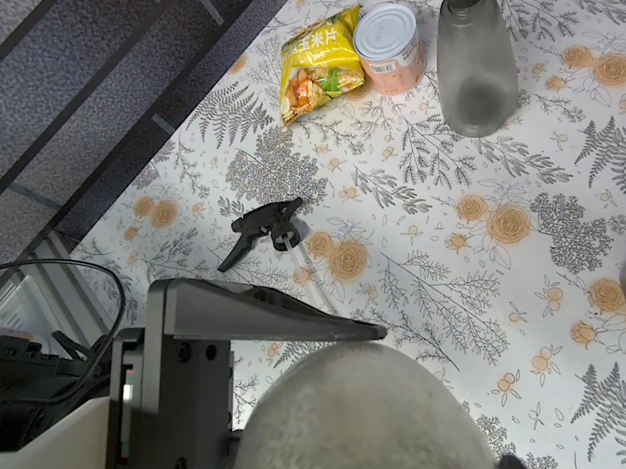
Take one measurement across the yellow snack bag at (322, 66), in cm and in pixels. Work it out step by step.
Physical size ≈ 9.7 cm
Endpoints: (303, 29), (338, 96)
Size in the image = √((338 − 303)² + (96 − 29)²) = 76 px
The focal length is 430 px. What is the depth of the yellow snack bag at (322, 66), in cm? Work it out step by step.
Depth = focal length × physical size / size in the image = 430 × 9.7 / 76 = 54.9 cm
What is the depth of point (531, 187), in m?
0.435
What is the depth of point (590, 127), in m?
0.437
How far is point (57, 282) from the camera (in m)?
0.593
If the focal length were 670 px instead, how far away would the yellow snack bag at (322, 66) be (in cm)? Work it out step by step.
Depth = focal length × physical size / size in the image = 670 × 9.7 / 76 = 85.5 cm
